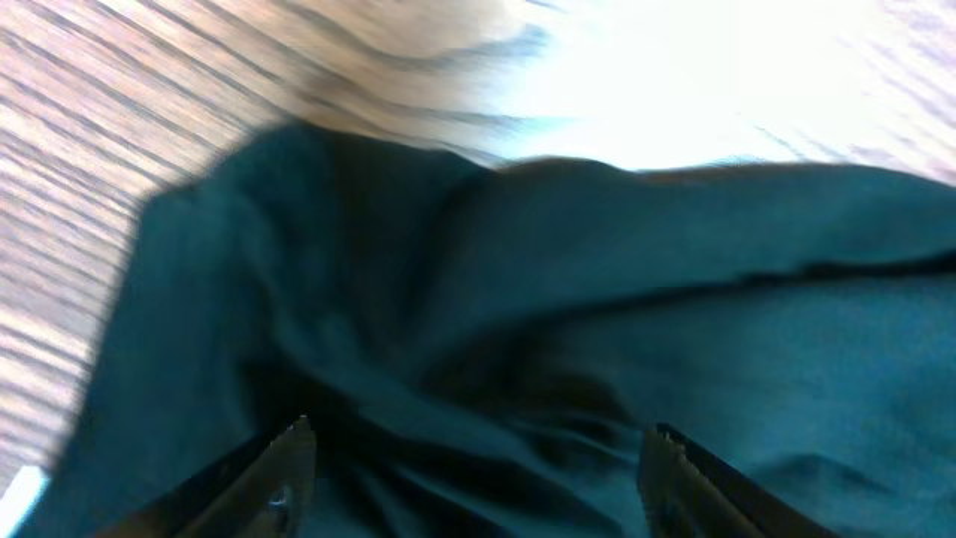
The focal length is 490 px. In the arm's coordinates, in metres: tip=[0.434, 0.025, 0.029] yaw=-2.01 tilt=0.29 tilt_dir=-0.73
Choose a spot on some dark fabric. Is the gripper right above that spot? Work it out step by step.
Dark fabric: at (493, 316)
Going straight down, the gripper lands at: (466, 380)
Offset right in the picture: about 0.006 m
Offset up in the picture: about 0.017 m
Picture right, in the arm's axes = (cos(yaw), sin(yaw)) = (cos(-2.01), sin(-2.01)) = (-0.425, -0.905)
Picture up, in the arm's axes = (-sin(yaw), cos(yaw)) = (0.905, -0.425)
Move = offset right * picture right + offset up * picture up = 0.006 * (-0.425, -0.905) + 0.017 * (0.905, -0.425) = (0.013, -0.013) m
Target = tip + move = (0.434, 0.025) + (0.013, -0.013) = (0.447, 0.012) m
Distance to move = sqrt(0.013^2 + (-0.013)^2) = 0.018 m
Lined up (within 0.02 m)? 0.018 < 0.02, so yes
